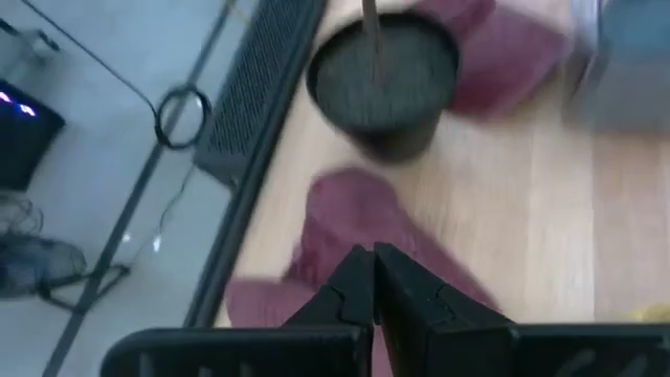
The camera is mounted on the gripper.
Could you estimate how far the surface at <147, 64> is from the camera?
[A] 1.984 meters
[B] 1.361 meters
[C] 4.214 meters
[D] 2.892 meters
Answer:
[A] 1.984 meters
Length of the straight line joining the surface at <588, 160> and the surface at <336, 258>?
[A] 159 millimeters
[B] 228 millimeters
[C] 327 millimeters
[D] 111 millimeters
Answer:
[B] 228 millimeters
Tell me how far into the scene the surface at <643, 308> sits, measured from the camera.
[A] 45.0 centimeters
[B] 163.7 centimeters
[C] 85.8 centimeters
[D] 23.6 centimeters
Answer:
[D] 23.6 centimeters
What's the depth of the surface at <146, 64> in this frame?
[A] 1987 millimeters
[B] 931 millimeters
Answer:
[A] 1987 millimeters
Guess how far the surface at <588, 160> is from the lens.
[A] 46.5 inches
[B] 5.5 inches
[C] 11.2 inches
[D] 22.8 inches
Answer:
[C] 11.2 inches
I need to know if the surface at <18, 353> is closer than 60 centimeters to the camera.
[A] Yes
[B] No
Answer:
[B] No
